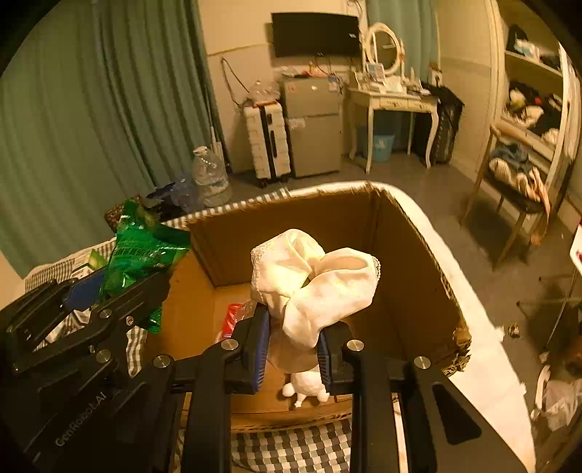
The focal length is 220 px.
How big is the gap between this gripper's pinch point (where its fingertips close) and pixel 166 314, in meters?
0.15

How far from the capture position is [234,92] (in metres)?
1.48

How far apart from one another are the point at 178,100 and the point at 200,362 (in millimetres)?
2066

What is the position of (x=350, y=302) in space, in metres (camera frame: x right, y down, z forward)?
(0.026, 0.025, 0.094)

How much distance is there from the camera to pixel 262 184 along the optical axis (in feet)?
5.56

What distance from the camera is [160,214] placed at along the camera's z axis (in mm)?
1522

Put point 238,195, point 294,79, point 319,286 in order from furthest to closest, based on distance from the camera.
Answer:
point 238,195, point 294,79, point 319,286

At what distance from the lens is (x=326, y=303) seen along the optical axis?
3.67 inches

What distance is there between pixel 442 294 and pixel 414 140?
2.27 metres

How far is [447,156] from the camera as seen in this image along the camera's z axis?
1.70 m

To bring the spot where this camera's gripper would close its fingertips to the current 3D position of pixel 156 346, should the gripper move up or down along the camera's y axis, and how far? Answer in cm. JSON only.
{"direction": "down", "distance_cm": 6.0}

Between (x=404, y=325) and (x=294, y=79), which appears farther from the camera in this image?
(x=294, y=79)

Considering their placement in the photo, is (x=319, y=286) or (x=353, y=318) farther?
(x=353, y=318)

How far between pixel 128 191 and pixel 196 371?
213.1 centimetres

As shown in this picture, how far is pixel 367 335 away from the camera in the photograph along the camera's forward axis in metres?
0.28

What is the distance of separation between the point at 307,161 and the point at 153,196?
1.45 meters

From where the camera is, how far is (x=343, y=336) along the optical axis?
8.8cm

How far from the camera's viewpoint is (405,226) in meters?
0.23

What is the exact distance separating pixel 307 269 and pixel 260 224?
169 mm

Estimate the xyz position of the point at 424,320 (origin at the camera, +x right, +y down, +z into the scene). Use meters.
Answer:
(0.142, 0.080, 0.199)

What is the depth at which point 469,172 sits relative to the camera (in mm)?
1552

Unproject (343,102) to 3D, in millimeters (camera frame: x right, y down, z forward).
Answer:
(433, -1181, 1562)

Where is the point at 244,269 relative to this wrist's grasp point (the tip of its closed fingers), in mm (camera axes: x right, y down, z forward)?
(-69, 0, 194)

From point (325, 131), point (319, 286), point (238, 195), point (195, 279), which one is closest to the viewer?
point (319, 286)

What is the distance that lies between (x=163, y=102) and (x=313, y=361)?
2127 mm

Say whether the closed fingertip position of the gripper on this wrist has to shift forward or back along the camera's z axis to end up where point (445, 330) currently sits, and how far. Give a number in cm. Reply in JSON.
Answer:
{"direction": "forward", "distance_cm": 3.1}
